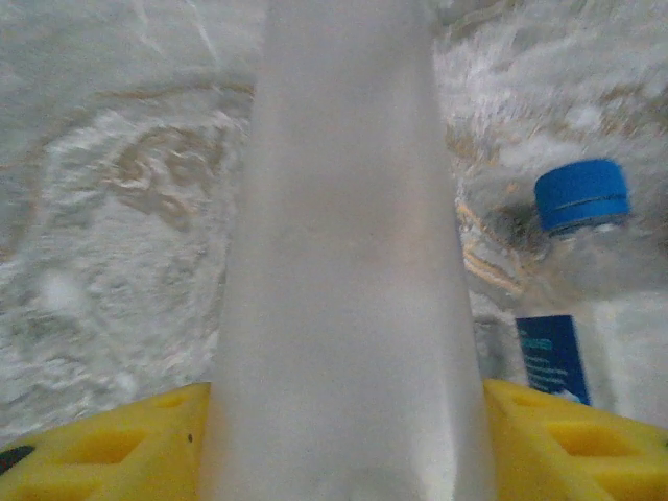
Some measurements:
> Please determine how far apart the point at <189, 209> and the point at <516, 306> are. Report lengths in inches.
5.8 inches.
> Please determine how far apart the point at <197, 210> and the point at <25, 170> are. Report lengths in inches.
3.1 inches.
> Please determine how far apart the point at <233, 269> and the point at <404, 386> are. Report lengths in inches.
1.8 inches.
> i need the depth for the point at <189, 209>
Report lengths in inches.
7.0 inches.
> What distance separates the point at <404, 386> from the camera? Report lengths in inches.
3.1 inches.
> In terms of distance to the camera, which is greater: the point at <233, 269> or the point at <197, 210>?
The point at <197, 210>.
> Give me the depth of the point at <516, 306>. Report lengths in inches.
6.9 inches.
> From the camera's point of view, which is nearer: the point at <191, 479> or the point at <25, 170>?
The point at <191, 479>.
